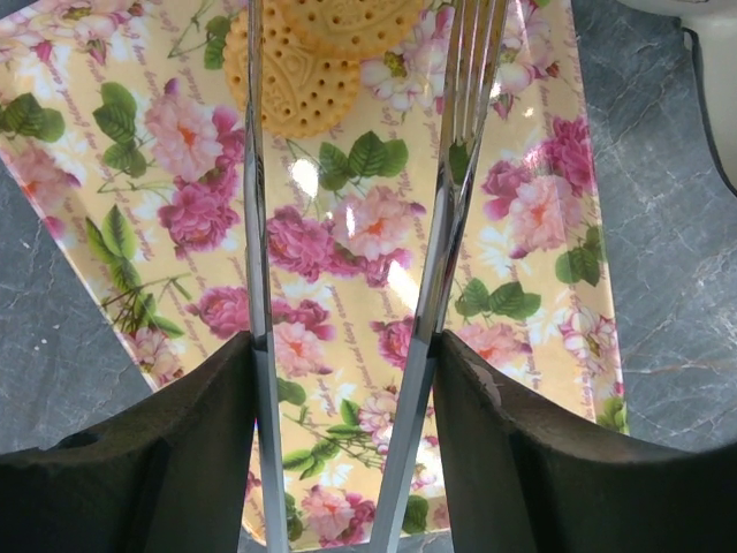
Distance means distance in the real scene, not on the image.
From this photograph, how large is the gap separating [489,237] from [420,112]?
0.059 metres

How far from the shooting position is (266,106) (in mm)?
178

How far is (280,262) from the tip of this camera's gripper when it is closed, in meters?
0.080

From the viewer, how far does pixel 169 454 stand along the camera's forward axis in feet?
0.230

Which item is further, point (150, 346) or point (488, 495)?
point (150, 346)

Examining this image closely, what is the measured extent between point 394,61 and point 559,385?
0.166m

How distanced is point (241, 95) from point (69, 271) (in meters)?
0.126

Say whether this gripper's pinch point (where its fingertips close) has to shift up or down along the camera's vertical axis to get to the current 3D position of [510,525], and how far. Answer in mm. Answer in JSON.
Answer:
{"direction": "down", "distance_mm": 18}

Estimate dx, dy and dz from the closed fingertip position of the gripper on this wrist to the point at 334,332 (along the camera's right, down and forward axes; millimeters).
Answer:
(-9, 7, 84)

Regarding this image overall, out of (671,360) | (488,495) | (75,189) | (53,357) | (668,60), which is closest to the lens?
(488,495)

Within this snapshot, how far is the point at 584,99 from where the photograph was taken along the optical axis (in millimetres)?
171

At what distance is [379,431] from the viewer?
10.29 inches

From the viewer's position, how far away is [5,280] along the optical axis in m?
0.236

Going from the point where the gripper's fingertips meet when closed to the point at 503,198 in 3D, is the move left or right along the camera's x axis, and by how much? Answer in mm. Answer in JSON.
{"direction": "right", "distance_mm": 61}

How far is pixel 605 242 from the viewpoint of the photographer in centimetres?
21.2

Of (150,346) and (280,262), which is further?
(150,346)

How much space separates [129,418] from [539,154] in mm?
168

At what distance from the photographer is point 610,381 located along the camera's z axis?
8.97 inches

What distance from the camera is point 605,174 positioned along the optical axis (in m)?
0.199

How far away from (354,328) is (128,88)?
0.448 ft

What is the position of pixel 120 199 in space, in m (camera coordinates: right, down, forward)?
(-0.107, -0.033, 0.209)

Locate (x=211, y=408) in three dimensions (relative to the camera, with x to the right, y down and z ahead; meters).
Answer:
(-0.029, 0.025, 0.092)

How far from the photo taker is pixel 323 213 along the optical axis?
0.206 meters

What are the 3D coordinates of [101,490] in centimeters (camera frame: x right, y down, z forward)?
(-2.8, 2.3, 5.1)

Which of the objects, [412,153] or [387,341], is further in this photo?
[387,341]

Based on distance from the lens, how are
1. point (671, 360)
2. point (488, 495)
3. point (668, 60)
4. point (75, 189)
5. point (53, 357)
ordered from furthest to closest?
point (53, 357) > point (671, 360) > point (75, 189) > point (668, 60) > point (488, 495)

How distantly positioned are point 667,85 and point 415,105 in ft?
0.299
